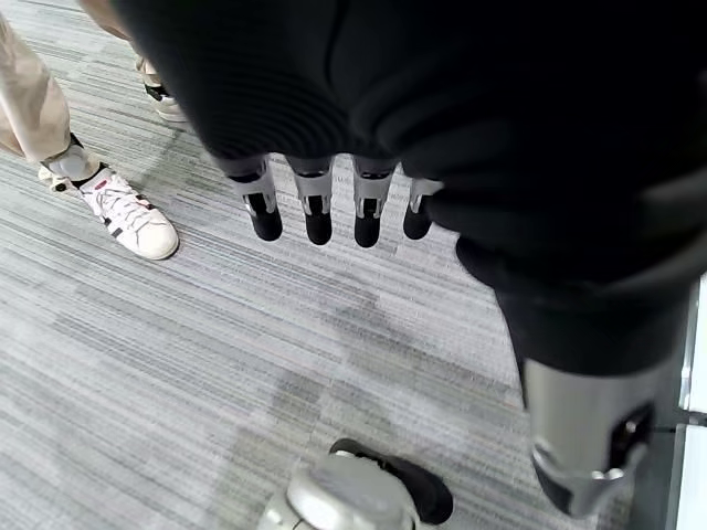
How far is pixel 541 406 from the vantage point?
0.06 meters

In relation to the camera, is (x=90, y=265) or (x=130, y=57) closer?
(x=90, y=265)

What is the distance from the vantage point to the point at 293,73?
2.40 inches

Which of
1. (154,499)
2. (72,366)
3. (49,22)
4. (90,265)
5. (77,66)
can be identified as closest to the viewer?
(154,499)

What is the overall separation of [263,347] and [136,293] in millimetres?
263

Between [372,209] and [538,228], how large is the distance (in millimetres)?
120

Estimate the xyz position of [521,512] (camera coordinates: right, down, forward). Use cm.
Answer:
(23.1, 32.6, 49.1)

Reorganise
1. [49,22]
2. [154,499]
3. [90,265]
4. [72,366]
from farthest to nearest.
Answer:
[49,22]
[90,265]
[72,366]
[154,499]

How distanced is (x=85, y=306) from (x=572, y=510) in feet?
2.54

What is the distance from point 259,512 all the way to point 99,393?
0.33m

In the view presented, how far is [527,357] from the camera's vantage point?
0.188 ft

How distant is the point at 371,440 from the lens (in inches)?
20.86

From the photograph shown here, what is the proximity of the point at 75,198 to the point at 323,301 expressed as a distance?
0.57m

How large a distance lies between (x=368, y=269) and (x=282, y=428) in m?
0.30

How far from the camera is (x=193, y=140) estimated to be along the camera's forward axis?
2.479 ft

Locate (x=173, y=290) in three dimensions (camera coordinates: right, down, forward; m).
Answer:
(-0.339, 0.011, 0.629)

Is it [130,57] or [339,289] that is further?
[130,57]

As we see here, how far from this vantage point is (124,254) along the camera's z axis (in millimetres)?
659

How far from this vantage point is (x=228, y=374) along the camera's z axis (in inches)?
22.53

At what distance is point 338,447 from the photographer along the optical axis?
0.52 meters

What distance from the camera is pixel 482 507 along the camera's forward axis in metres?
0.49

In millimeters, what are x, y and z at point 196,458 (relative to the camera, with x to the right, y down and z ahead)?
(-251, 267, 529)

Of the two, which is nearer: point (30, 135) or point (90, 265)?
point (30, 135)
